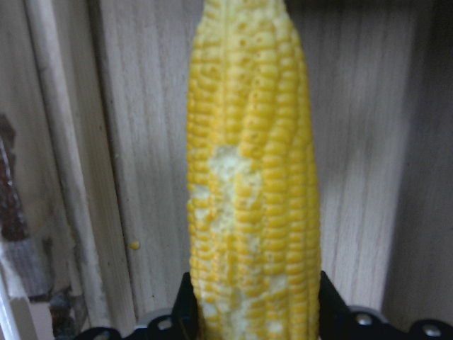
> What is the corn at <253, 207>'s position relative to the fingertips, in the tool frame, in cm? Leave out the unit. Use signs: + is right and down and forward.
[-0.4, -5.2, -4.9]
